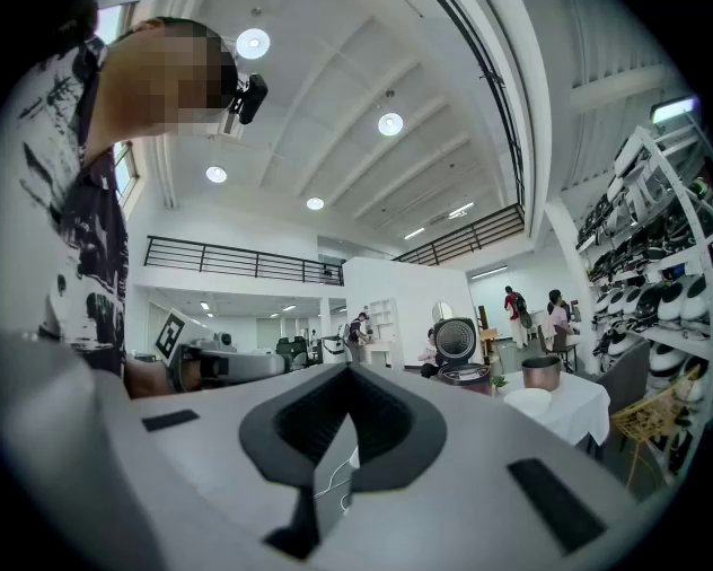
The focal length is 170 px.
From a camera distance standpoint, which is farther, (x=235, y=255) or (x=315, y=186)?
(x=315, y=186)

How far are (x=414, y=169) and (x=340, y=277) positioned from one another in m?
4.89

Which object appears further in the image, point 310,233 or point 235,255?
point 310,233

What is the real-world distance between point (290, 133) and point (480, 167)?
21.630 feet

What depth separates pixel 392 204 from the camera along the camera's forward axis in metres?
7.03

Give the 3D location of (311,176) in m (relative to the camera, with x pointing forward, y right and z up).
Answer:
(4.999, -1.480, 3.646)

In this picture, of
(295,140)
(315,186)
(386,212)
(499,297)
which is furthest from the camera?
(386,212)

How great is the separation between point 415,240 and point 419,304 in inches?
247.20

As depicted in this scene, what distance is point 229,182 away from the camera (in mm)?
4349

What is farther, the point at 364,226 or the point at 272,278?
the point at 364,226

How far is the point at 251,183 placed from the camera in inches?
184.77

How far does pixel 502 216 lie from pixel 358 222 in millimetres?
6013

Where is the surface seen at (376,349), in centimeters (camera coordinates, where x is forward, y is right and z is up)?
(423.8, 51.2, -164.7)

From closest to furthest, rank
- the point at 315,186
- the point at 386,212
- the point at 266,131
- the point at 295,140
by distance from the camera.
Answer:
the point at 266,131 → the point at 295,140 → the point at 315,186 → the point at 386,212

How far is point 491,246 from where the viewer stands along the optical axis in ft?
13.05

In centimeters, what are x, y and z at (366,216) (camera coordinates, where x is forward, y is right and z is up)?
(771.1, 46.3, 329.4)

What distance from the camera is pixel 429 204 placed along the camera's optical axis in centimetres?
697.7

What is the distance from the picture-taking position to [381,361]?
4.49 metres

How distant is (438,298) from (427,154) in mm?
4900

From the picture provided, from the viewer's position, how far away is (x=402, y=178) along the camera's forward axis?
5.62 meters

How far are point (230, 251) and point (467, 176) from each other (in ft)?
28.50

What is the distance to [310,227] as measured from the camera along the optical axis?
6262 mm

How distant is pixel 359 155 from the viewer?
473.2cm
